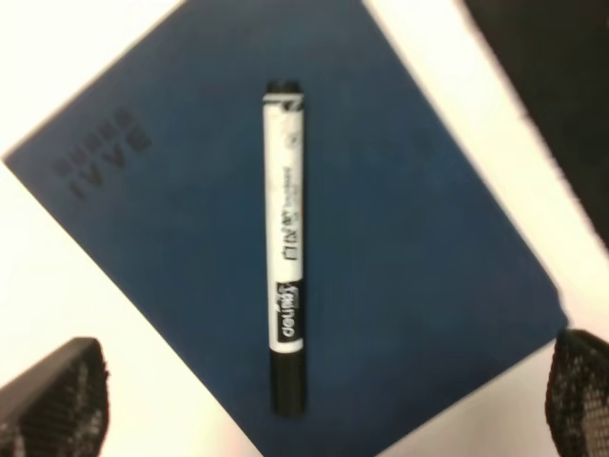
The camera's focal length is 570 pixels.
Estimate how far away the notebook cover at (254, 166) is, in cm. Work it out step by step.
Real size ≈ 21.5 cm
Opposite edges: (145, 39), (455, 400)
Apparent size = √((455 - 145)² + (400 - 39)²) = 476 px
Depth = focal length × real size / apparent size = 570 × 21.5 / 476 = 25.7 cm
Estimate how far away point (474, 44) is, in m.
0.242
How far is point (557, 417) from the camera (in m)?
0.116
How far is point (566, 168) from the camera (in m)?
0.254
